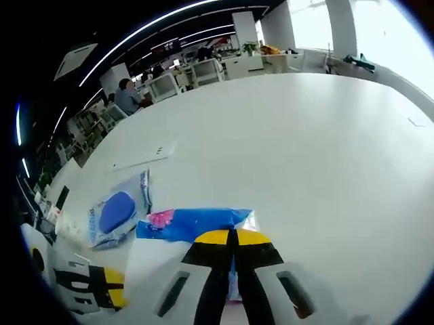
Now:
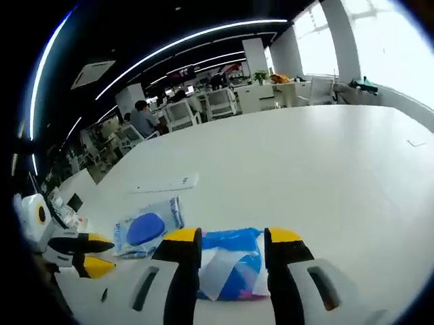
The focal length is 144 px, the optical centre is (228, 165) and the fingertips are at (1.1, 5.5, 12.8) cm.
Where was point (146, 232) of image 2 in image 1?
[116, 216]
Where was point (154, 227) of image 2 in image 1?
[125, 209]
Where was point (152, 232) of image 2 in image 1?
[122, 215]
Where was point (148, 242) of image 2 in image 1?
[118, 228]
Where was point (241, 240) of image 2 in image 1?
[216, 222]
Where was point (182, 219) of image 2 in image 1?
[150, 196]
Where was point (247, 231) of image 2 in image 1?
[222, 213]
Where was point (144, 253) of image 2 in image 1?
[114, 242]
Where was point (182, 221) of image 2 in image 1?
[150, 197]
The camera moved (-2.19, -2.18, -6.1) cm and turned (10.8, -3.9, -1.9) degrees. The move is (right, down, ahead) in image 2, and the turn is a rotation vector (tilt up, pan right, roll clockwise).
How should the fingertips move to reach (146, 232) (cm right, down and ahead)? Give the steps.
Same point in image 1: (116, 216)
Lens distortion: too large to triangulate
Depth by eye ≈ 24.6 cm
Right of the camera ≈ -17.6 cm
Down from the camera ≈ 14.3 cm
From the fingertips = (right, down, depth) - fingertips = (-17.6, 14.3, 24.6) - (1.1, 5.5, 12.8) = (-18.7, 8.8, 11.8) cm
Would closing now pinch that exact spot? no
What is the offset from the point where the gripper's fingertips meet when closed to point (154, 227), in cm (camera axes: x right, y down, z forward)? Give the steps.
Same point in image 1: (125, 209)
Lens distortion: too large to triangulate
Depth by eye ≈ 25.6 cm
Right of the camera ≈ -15.6 cm
Down from the camera ≈ 13.2 cm
From the fingertips = (right, down, depth) - fingertips = (-15.6, 13.2, 25.6) - (1.1, 5.5, 12.8) = (-16.7, 7.7, 12.8) cm
Would closing now pinch that exact spot? no
